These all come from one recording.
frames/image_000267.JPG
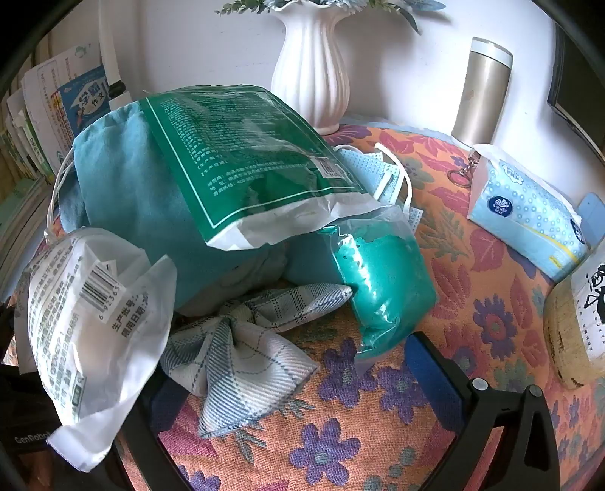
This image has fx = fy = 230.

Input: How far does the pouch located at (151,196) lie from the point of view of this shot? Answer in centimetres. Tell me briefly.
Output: Close to 7.3 centimeters.
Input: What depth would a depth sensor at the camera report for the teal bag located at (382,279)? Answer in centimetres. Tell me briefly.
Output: Estimated at 8.4 centimeters.
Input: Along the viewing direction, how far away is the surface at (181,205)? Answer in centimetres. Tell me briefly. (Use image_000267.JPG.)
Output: Depth: 7.4 centimeters.
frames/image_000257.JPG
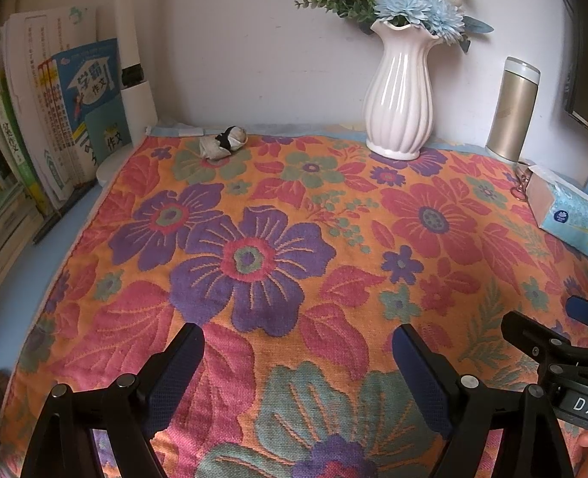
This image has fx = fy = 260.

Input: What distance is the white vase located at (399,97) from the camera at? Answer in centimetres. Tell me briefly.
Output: Around 24.6 centimeters.
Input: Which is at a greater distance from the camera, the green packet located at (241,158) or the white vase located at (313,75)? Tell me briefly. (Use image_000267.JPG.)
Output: The more distant is the white vase.
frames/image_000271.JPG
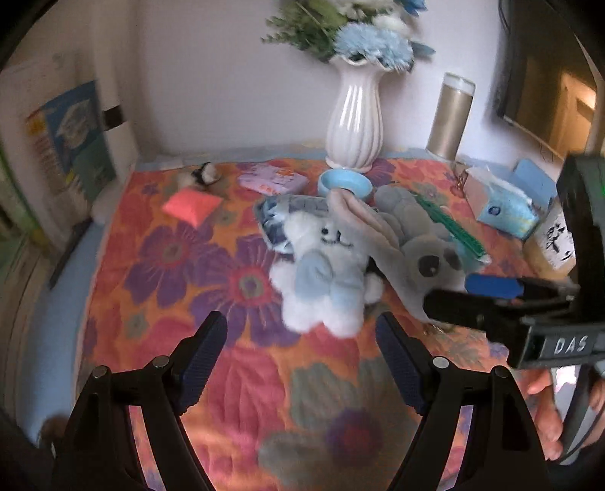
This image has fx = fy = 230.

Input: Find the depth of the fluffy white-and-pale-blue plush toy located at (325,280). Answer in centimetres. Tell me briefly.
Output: Depth: 15.1 centimeters.
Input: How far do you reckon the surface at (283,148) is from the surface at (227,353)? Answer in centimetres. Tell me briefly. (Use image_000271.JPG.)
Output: Somewhere around 33.3 centimeters.
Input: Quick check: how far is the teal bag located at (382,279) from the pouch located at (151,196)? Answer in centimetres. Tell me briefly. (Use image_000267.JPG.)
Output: Somewhere around 9.5 centimeters.
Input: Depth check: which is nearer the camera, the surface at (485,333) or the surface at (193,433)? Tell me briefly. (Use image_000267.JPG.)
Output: The surface at (193,433) is closest.
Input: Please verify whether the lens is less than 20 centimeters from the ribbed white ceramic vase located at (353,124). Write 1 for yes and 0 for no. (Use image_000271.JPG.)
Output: 0
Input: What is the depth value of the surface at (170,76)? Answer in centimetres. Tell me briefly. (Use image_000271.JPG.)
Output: I'd say 25.5 centimeters.
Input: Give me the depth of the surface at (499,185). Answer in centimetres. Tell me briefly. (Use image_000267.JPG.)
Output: It's roughly 12.0 centimeters from the lens.
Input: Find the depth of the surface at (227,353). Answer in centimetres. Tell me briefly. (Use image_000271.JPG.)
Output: Approximately 15.1 centimeters.
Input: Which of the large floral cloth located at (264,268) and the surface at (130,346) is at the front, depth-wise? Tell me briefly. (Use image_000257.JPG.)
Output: The surface at (130,346).
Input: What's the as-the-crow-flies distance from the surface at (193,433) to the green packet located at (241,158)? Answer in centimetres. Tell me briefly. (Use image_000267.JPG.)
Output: It comes to 12.3 centimeters.
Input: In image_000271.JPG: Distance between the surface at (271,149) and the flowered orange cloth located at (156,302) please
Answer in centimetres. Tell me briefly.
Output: 30.1 centimeters or so.
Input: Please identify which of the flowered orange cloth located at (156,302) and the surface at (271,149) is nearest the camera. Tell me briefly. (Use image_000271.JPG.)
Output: The flowered orange cloth located at (156,302) sits closer.
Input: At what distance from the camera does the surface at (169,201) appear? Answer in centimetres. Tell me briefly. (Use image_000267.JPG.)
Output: About 7.3 centimeters from the camera.
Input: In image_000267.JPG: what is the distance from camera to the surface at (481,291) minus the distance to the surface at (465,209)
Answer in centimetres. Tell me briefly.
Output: -4.7 centimeters, approximately.
